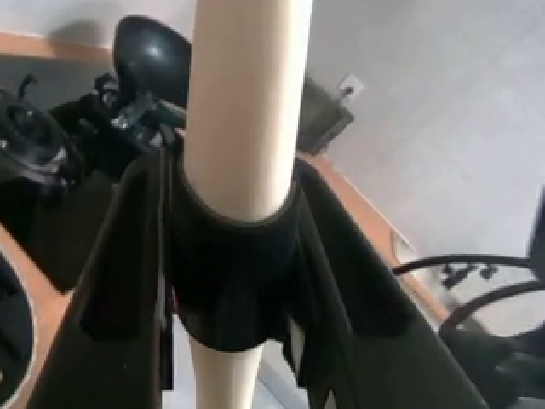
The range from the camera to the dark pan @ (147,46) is 109 centimeters.
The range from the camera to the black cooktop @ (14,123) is 66 centimeters.
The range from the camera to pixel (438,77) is 167 centimeters.
